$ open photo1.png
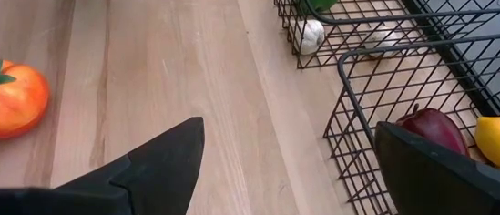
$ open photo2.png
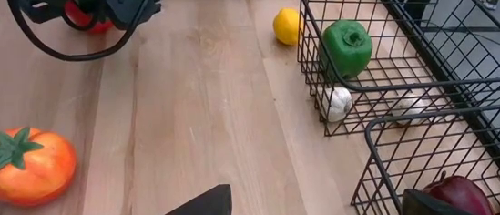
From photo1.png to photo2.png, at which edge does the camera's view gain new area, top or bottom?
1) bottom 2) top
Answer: 2) top
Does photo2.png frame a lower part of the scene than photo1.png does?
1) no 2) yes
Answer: 1) no
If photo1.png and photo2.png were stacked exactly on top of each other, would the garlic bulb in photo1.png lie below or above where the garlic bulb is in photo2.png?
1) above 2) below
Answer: 1) above
